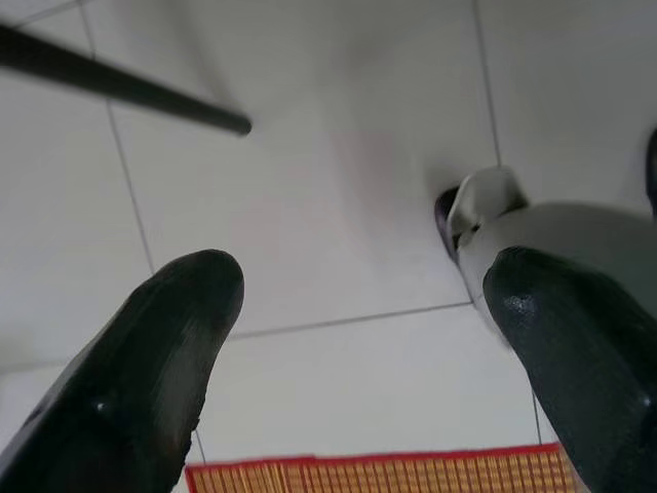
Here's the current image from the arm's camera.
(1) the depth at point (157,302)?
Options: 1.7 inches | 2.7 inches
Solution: 2.7 inches
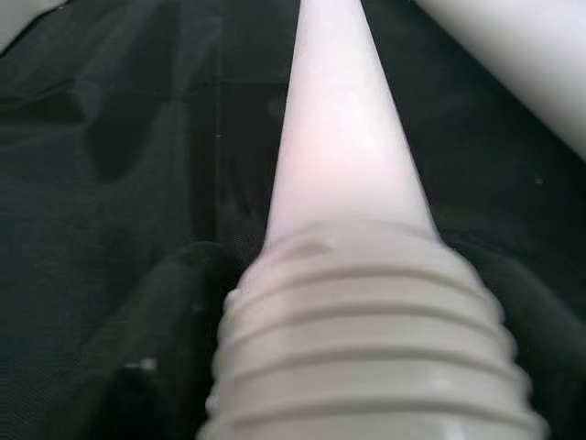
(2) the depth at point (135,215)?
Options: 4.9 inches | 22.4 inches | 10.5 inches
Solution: 4.9 inches
